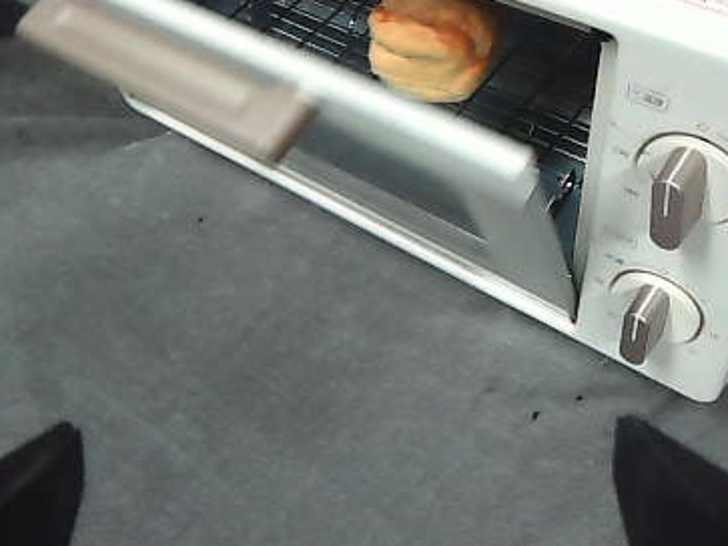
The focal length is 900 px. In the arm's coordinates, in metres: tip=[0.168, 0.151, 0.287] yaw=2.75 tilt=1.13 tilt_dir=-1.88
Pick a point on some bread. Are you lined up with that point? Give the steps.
Bread: pixel (436, 35)
Spot straight below the gripper: below the image
Offset right in the image: about 0.018 m
Offset up in the image: about 0.261 m
Image right, in the arm's axes = (cos(yaw), sin(yaw)) = (cos(2.75), sin(2.75)) = (-0.924, 0.382)
Image up, in the arm's axes = (-sin(yaw), cos(yaw)) = (-0.382, -0.924)
Move = offset right * image right + offset up * image up = 0.018 * (-0.924, 0.382) + 0.261 * (-0.382, -0.924) = (-0.116, -0.234) m
New position = tip + move = (0.168, 0.151) + (-0.116, -0.234) = (0.052, -0.083) m
Length of the move = sqrt((-0.116)^2 + (-0.234)^2) = 0.261 m
Lined up (within 0.02 m)? 0.261 >= 0.02, so no
